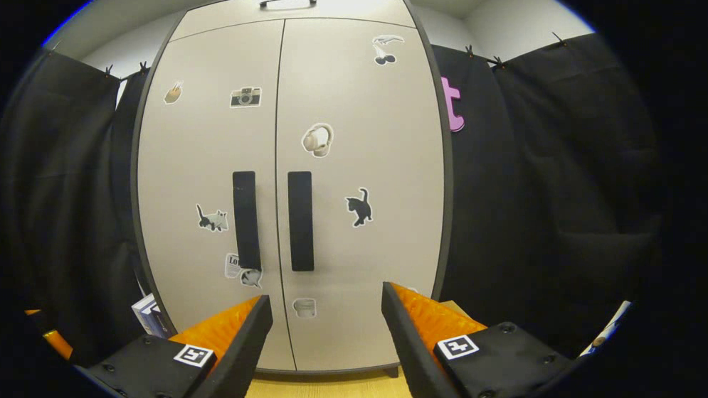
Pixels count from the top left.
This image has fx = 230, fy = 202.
1. Which is nearer to the camera, would you say: point (373,315) or point (266,138)?
Point (266,138), by the look of it.
2. Say whether point (281,307) sits closer to the lens than point (497,293) does. Reply YES or NO.
YES
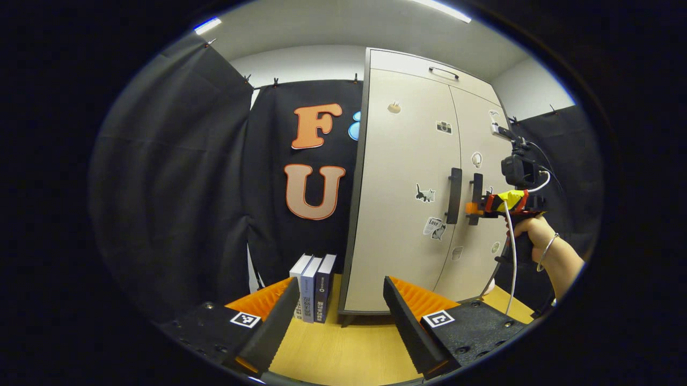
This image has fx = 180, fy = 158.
3. Which is nearer to the camera, would you say: the shoe cabinet at (408,177) or point (251,108)?
The shoe cabinet at (408,177), by the look of it.
4. Say whether point (292,274) sits closer to the lens than point (451,255) does. Reply YES or NO.
NO
